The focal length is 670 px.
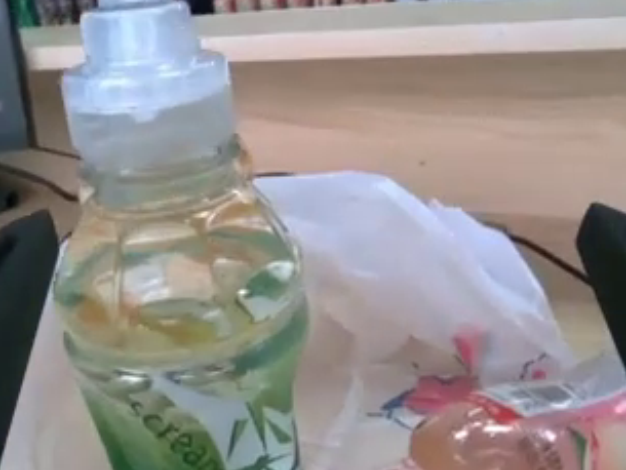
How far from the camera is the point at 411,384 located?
1.291 feet

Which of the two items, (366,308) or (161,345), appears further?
(366,308)

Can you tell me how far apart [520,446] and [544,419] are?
19 mm

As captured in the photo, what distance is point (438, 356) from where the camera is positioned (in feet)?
1.286

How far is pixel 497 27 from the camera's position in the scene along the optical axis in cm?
45.1

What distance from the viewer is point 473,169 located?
59.9 centimetres

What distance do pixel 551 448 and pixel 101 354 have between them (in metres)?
0.196

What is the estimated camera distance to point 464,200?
612mm

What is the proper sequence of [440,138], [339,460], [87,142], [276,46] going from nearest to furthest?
1. [87,142]
2. [339,460]
3. [276,46]
4. [440,138]

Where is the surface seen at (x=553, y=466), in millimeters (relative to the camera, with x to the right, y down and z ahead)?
(95, 92, 269)

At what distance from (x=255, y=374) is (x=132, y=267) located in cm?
3.9

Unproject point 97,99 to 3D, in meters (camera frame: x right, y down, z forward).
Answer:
(-0.046, -0.029, 0.143)

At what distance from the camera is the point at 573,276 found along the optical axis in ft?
1.646

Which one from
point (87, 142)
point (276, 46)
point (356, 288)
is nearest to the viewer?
point (87, 142)

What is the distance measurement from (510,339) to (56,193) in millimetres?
542

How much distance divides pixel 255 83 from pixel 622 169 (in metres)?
0.321

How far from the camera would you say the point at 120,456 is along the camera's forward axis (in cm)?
16.7

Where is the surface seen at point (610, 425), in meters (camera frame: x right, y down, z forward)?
(0.124, 0.080, 0.286)

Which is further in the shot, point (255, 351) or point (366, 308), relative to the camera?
point (366, 308)

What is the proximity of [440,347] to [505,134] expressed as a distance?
0.838 ft

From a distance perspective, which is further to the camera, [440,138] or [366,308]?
[440,138]

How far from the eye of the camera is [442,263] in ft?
1.265

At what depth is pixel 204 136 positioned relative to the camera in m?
0.149
